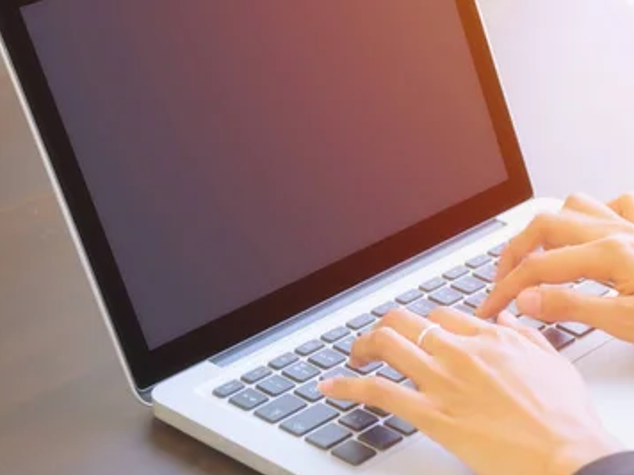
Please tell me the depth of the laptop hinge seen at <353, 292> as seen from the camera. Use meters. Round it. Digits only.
1.15
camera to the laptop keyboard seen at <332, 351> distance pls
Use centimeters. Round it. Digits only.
109
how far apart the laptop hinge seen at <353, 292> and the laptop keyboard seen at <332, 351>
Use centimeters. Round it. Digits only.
7
